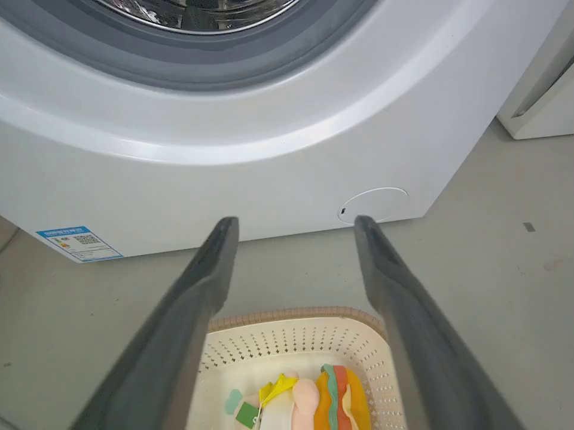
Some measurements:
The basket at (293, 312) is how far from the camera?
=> 320 millimetres
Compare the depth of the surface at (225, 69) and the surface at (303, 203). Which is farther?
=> the surface at (303, 203)
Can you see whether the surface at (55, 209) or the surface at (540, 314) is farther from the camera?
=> the surface at (540, 314)
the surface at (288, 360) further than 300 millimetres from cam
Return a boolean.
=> true
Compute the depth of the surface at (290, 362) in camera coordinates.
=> 424 millimetres
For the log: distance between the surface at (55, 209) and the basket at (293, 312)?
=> 321 millimetres
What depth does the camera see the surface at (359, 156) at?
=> 355 millimetres
